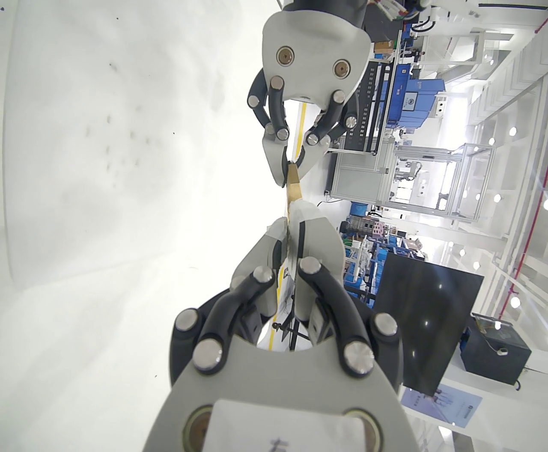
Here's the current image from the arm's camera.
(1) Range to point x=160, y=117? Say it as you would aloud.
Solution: twenty-four centimetres
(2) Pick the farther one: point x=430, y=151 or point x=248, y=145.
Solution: point x=430, y=151
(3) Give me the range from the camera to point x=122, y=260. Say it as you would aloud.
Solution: twenty-four centimetres
